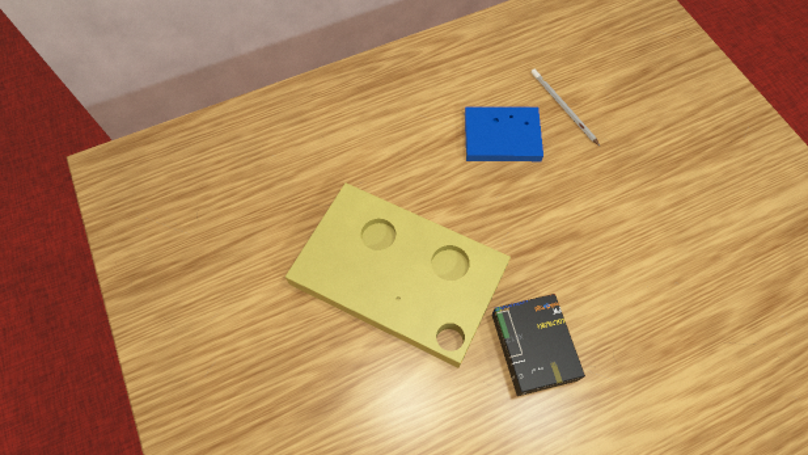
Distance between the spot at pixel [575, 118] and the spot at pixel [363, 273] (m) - 0.325 m
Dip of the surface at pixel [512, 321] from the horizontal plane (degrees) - 0 degrees
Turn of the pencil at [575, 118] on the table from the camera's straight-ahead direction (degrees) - 29 degrees
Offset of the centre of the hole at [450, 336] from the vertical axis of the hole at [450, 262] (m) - 0.079 m
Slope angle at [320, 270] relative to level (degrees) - 0 degrees
